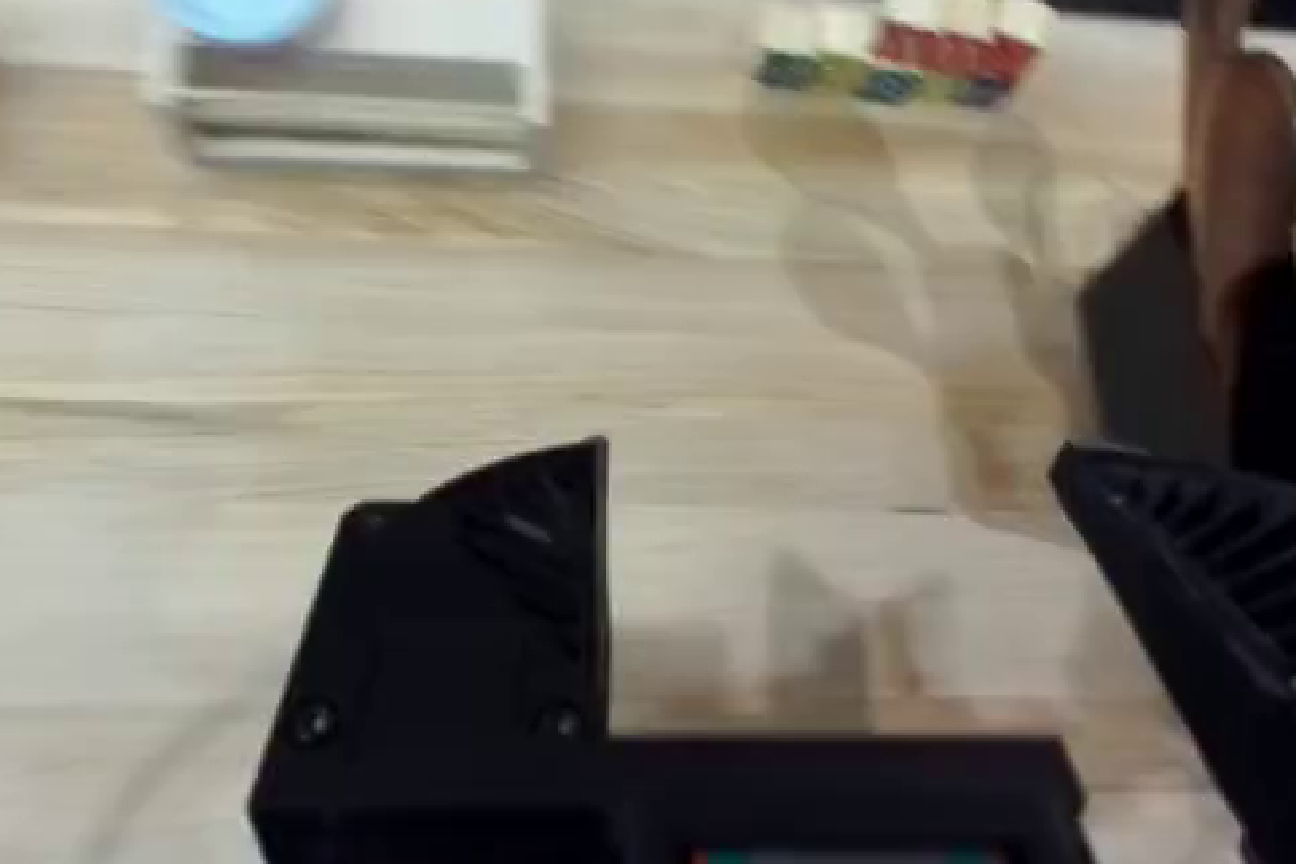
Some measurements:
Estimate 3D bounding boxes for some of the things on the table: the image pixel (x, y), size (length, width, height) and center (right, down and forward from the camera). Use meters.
- small colorful box: [787, 44], [0.040, 0.035, 0.030], [0.076, -0.213, 0.550] m
- small colorful box: [843, 36], [0.035, 0.031, 0.033], [0.109, -0.217, 0.555] m
- small colorful box: [889, 84], [0.032, 0.010, 0.023], [0.139, -0.198, 0.560] m

